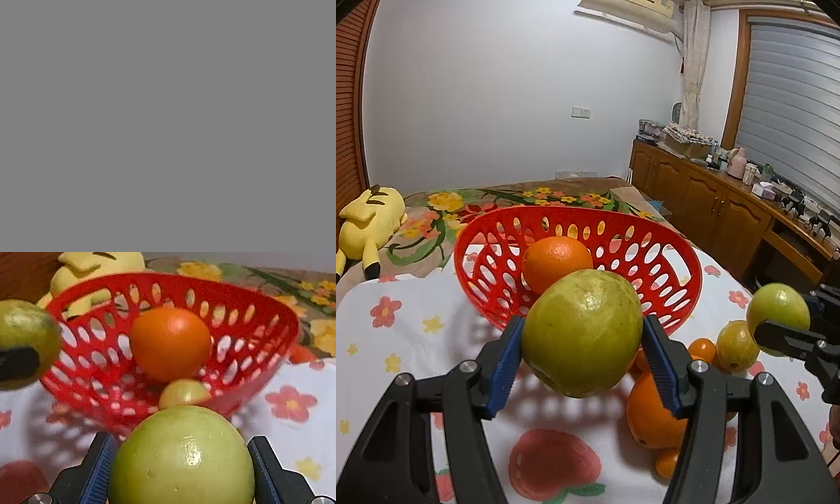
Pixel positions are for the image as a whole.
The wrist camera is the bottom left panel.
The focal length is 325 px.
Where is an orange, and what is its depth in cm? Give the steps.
Pixel: (171, 344)
Opposite edges: (132, 352), (210, 334)
Apparent size = √((210 − 132)² + (352 − 334)²) = 80 px
Actual size ≈ 8.2 cm
Depth = focal length × actual size ÷ apparent size = 325 × 8.2 ÷ 80 = 33.3 cm
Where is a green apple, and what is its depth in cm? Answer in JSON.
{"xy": [180, 483], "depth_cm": 8.5}
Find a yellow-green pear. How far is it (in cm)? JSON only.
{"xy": [9, 327], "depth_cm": 17.6}
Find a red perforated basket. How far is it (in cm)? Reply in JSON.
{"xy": [263, 323], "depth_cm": 32.6}
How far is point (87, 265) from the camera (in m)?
1.027
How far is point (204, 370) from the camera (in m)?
0.370
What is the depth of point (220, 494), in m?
0.086
